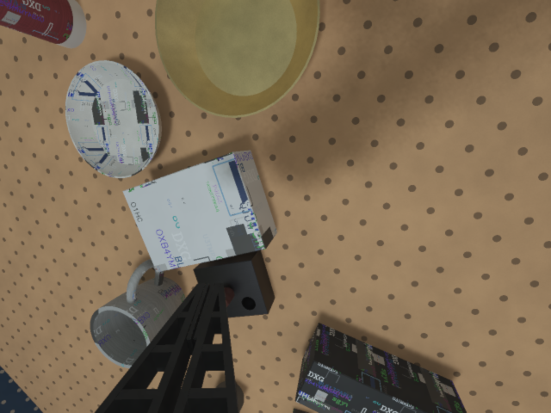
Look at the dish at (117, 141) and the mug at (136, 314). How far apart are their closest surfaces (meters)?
0.10 m
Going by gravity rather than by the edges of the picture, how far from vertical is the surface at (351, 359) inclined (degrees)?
0 degrees
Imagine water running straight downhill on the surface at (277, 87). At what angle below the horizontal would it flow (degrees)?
52 degrees
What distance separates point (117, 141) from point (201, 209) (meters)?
0.15 m
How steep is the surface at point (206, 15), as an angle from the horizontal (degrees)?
0 degrees
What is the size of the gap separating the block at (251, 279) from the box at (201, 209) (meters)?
0.01 m
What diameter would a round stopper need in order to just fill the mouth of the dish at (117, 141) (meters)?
0.12 m
